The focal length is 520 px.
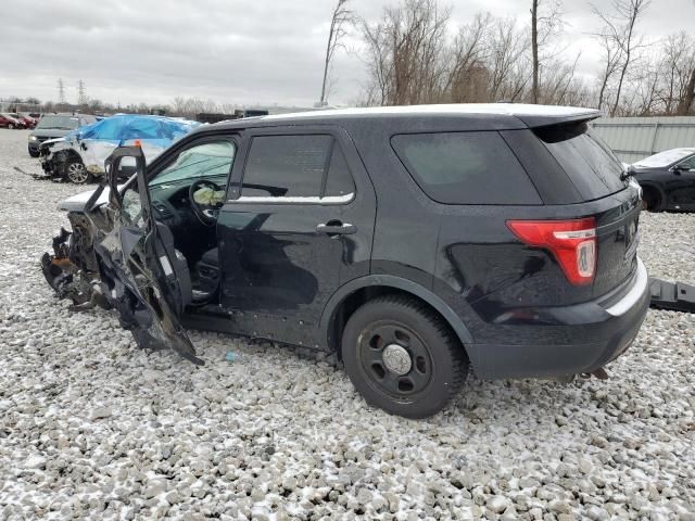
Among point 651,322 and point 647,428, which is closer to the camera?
point 647,428

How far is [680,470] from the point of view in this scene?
2787 mm

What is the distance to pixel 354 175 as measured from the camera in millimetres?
3086

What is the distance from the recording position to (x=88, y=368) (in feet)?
12.5

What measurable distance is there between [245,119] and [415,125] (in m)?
1.29

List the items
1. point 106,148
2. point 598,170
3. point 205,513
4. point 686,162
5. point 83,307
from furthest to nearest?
point 106,148 > point 686,162 > point 83,307 > point 598,170 > point 205,513

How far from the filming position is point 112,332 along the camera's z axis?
4.40 metres

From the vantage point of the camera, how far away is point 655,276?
6.37 m

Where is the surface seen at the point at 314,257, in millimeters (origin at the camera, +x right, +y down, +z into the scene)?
(-206, -17, 3240)

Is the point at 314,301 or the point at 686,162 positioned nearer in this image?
the point at 314,301

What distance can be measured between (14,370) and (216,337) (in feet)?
4.73

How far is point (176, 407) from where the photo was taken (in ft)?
10.9

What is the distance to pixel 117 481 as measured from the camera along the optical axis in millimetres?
2654

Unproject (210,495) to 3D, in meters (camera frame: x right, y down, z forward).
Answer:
(-0.68, 1.17, 2.58)

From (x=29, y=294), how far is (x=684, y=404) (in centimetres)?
579

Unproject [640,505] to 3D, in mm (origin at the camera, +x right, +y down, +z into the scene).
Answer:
(1428, 1195, 2539)

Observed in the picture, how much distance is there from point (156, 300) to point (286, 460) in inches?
54.2

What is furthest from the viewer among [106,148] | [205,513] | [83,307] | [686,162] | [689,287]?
[106,148]

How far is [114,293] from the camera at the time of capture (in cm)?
395

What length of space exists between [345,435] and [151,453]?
1087mm

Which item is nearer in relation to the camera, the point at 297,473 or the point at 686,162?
the point at 297,473

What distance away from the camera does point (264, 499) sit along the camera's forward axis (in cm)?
256

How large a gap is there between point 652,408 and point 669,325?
1733 mm
